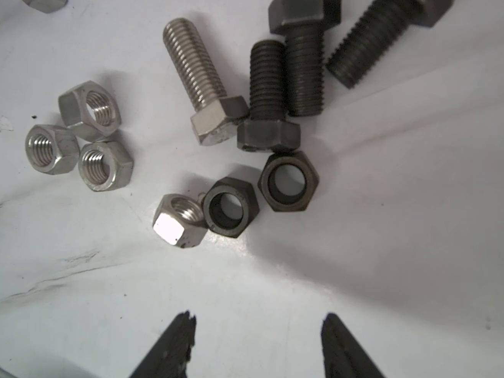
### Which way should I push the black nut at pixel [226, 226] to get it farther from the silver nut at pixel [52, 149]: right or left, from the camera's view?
right

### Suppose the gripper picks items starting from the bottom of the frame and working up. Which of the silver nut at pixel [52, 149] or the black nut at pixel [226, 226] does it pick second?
the silver nut

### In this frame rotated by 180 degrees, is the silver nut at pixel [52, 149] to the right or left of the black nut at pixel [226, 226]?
right

